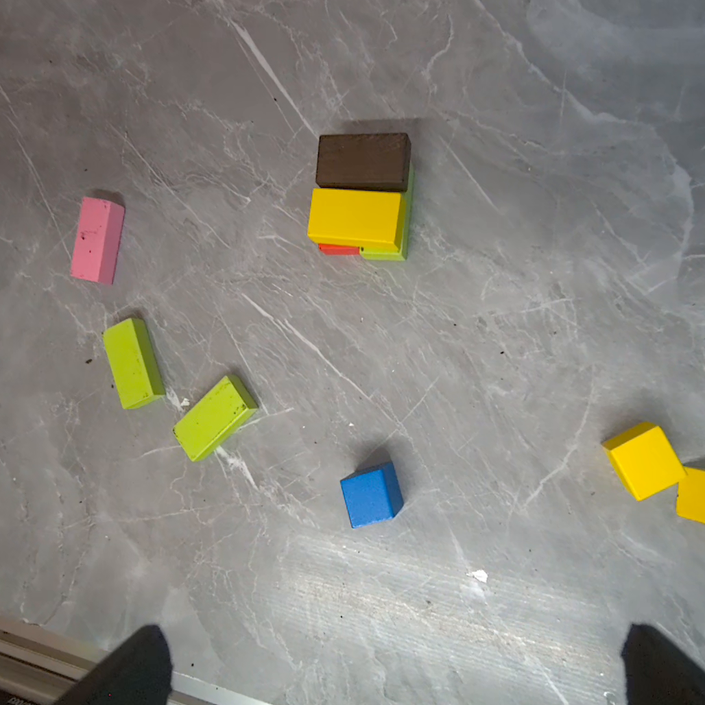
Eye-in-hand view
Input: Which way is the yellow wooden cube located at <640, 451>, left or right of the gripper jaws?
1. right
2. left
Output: 1.
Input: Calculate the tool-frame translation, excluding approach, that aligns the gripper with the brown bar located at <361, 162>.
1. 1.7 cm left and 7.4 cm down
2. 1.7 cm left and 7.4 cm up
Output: 2.
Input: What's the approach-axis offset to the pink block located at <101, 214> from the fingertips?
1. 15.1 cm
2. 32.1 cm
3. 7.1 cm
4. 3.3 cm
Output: 2.
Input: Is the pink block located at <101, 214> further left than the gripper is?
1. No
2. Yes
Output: 2.
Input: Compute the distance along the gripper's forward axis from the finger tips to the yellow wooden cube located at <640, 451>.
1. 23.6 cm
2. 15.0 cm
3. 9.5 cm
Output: 2.
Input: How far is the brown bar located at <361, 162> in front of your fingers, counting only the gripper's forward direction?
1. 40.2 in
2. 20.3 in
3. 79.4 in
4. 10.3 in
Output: 4.
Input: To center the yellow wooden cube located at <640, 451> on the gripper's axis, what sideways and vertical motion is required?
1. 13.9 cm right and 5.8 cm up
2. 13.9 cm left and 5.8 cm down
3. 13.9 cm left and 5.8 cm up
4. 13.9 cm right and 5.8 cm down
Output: 4.
